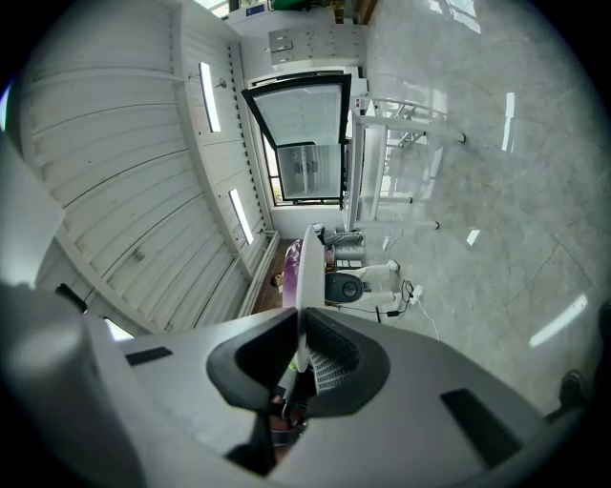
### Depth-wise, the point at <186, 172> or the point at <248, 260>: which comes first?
point at <186, 172>

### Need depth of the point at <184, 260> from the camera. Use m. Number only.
1.79

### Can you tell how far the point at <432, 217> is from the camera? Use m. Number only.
1.03

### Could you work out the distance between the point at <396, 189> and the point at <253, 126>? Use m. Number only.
3.60

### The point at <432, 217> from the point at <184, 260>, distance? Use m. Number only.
3.07

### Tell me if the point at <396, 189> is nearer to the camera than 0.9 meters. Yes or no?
no

